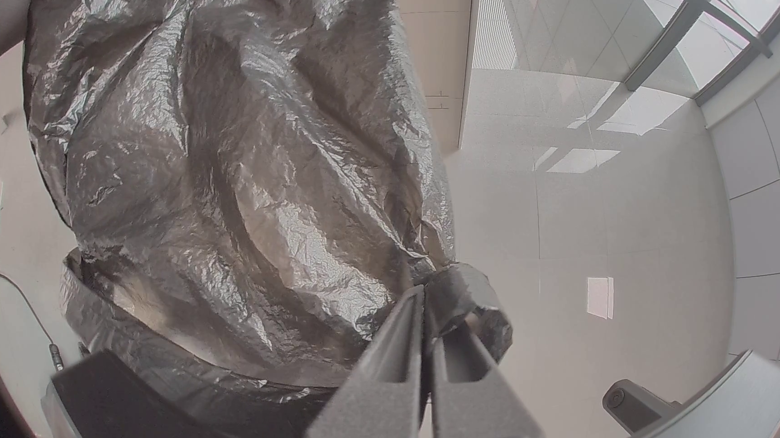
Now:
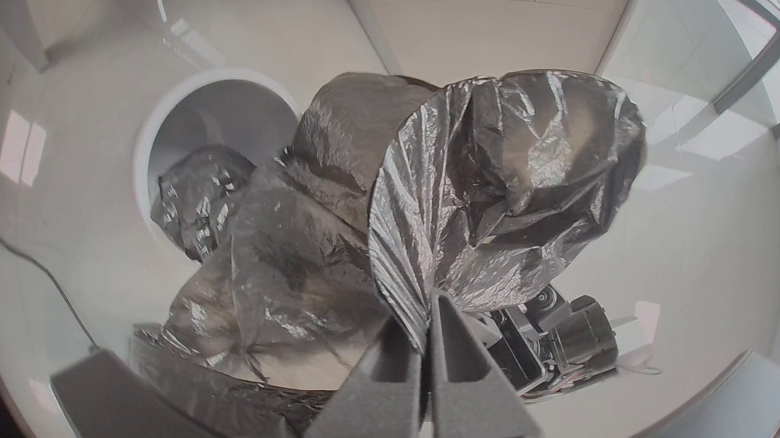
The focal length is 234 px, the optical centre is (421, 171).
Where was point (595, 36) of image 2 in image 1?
[452, 36]
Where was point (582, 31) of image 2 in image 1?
[438, 34]
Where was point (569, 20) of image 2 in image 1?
[422, 25]
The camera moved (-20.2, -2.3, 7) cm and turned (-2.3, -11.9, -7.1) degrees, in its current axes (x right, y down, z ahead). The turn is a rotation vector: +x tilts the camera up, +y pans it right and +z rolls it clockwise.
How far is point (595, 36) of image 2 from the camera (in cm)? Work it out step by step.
In image 1: (452, 36)
Lens distortion: too large to triangulate
Depth by eye ≈ 47.2 cm
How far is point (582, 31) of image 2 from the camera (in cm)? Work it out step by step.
In image 1: (438, 34)
Lens distortion: too large to triangulate
Depth by eye ≈ 47.5 cm
